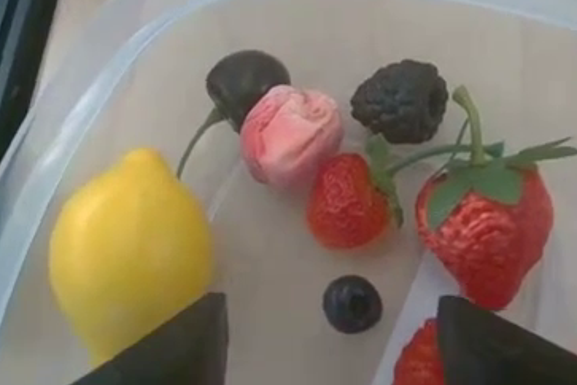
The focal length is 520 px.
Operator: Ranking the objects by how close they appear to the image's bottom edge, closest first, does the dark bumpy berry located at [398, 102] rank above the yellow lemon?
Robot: no
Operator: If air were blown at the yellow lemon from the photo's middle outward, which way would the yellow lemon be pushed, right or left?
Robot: left
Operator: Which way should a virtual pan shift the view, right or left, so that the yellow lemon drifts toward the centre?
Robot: left
